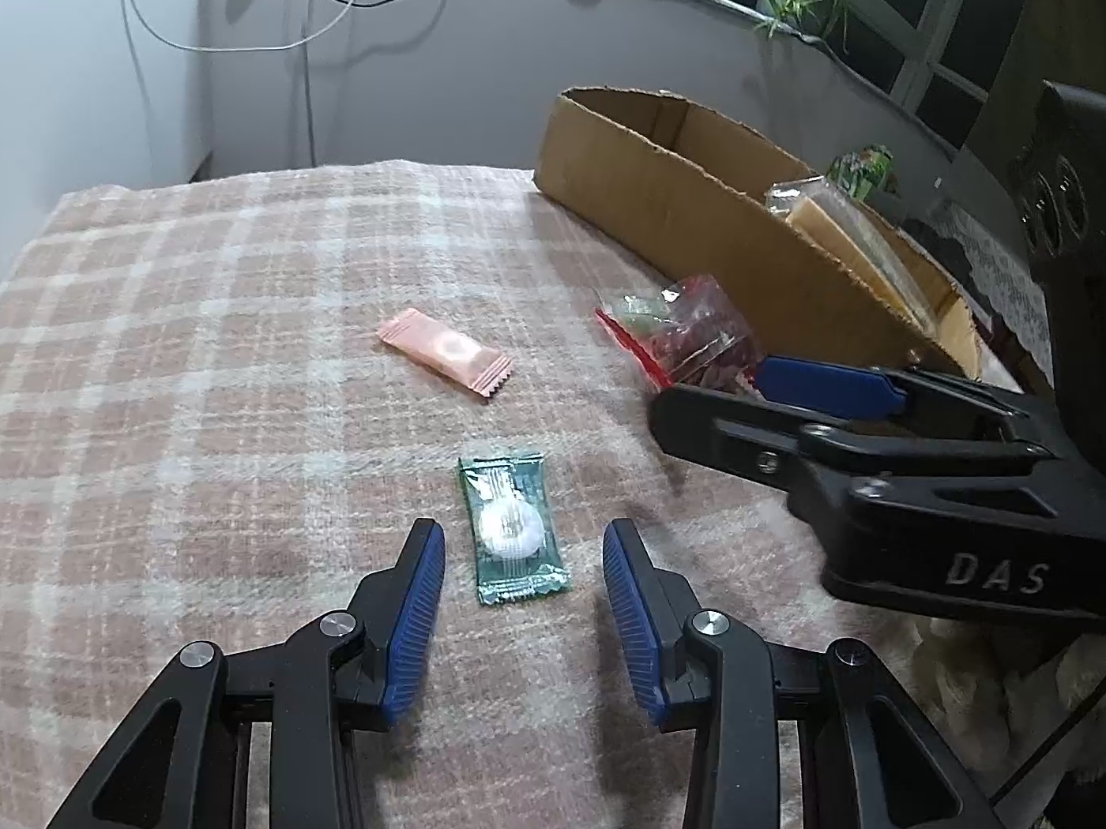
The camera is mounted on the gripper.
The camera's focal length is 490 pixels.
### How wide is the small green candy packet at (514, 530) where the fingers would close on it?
roughly 2.2 cm

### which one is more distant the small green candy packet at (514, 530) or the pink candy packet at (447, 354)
The pink candy packet, by depth.

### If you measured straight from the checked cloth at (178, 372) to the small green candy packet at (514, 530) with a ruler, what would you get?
The distance is about 12.6 cm.

